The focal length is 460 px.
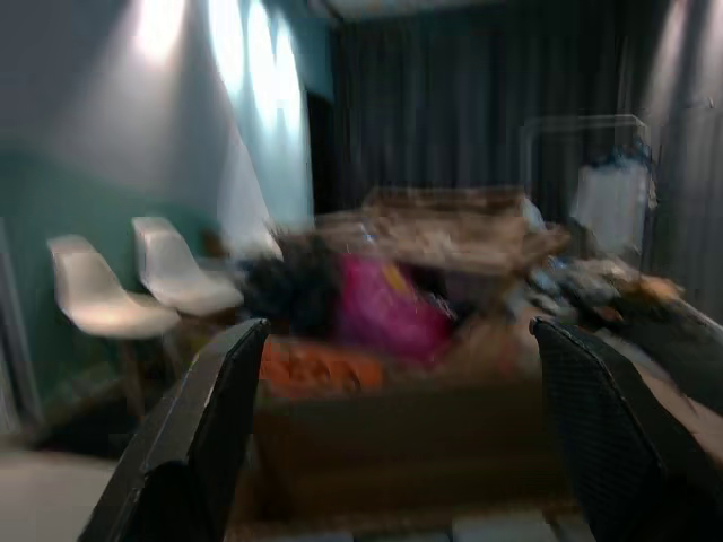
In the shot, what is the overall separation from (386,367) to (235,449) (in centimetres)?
30.0

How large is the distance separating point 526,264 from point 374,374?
234 millimetres

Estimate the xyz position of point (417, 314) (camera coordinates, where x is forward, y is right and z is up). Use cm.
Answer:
(44.6, 5.6, -4.9)

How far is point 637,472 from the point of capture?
6.9cm

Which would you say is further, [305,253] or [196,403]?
[305,253]

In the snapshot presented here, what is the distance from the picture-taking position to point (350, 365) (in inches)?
15.47

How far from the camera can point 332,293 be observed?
440mm

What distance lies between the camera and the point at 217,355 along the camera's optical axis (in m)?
0.084

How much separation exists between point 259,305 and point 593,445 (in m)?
0.417

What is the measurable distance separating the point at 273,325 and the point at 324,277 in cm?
7.0

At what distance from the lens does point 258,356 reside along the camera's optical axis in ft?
0.326

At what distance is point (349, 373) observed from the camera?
0.394m

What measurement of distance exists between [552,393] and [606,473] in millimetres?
22

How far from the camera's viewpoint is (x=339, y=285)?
44.2cm

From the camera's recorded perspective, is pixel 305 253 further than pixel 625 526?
Yes

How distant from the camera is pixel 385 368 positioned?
1.231 ft

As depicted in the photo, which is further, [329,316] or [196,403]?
[329,316]

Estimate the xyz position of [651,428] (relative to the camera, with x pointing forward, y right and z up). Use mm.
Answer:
(70, 45, -26)

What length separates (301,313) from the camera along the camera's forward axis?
0.438 metres

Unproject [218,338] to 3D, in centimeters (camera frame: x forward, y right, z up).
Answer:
(9.1, -2.8, -1.5)

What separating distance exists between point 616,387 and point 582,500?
0.020 m
